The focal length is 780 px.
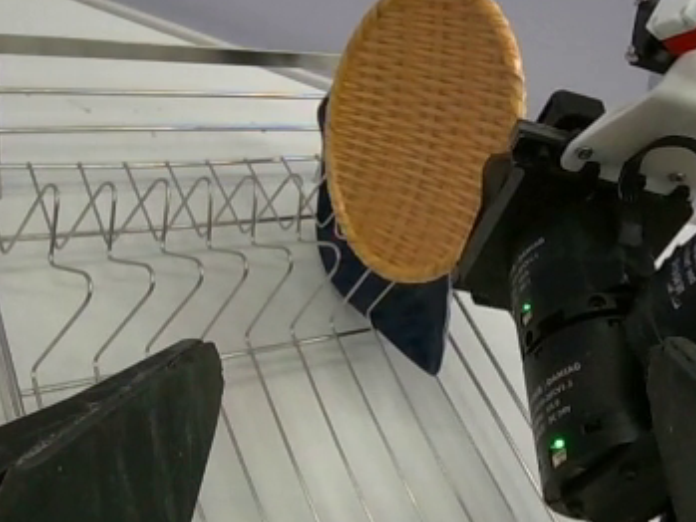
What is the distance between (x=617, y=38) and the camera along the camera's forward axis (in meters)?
0.72

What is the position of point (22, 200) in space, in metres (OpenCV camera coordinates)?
(-0.210, -0.040, 0.546)

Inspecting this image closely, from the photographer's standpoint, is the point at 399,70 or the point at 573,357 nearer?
the point at 573,357

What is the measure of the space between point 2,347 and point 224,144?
26.3cm

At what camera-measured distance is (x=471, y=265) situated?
1.026ft

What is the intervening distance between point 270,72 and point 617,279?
1.760 feet

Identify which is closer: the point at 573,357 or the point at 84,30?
the point at 573,357

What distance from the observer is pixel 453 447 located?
0.52 metres

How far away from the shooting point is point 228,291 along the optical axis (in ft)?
1.80

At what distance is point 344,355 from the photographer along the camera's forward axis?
54.1cm

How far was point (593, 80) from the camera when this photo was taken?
2.477 feet

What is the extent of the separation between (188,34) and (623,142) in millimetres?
573

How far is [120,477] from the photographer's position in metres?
0.11

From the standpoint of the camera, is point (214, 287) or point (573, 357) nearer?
point (573, 357)

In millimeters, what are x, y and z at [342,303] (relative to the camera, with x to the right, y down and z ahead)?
(-3, 31, 564)

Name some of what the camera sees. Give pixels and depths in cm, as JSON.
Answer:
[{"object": "tan plate", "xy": [419, 128], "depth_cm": 43.5}, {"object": "navy plate", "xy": [399, 309], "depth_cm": 51.5}]

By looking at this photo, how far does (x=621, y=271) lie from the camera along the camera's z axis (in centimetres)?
25.8

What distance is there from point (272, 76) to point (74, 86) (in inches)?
6.83
